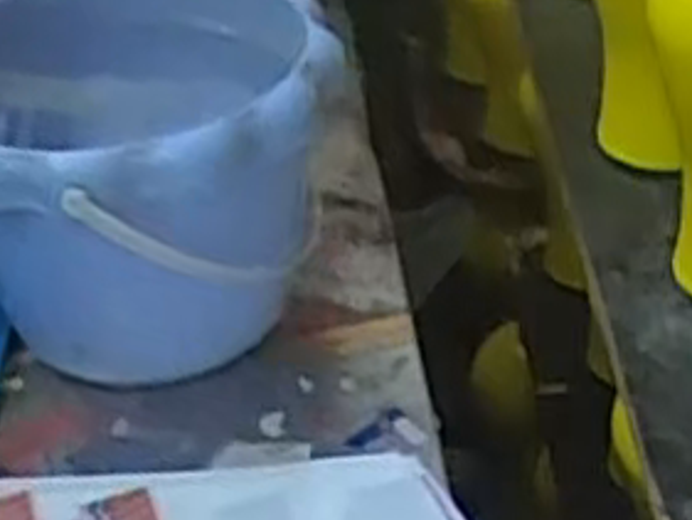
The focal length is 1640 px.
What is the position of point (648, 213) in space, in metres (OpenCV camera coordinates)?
(0.155, -0.024, 0.832)

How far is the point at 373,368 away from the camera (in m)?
0.612

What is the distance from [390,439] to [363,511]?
35 millimetres

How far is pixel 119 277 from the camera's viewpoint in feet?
1.833

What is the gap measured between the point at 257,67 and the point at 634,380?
21.6 cm

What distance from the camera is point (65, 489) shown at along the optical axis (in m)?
0.560

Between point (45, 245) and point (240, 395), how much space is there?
0.319ft

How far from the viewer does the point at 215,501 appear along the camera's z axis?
1.801 feet

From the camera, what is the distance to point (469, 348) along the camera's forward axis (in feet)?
3.937

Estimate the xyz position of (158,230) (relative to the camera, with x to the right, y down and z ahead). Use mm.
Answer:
(-60, -10, 538)

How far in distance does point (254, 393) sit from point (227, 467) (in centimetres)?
4.2

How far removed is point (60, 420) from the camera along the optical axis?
0.603m

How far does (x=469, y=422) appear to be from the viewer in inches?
48.46

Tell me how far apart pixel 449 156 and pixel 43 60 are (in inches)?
30.08

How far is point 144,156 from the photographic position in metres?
0.535

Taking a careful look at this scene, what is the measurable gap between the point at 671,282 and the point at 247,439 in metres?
0.280

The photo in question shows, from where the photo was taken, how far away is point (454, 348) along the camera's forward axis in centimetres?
119.2

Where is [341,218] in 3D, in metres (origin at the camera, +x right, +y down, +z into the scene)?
(-0.002, -0.018, 0.694)
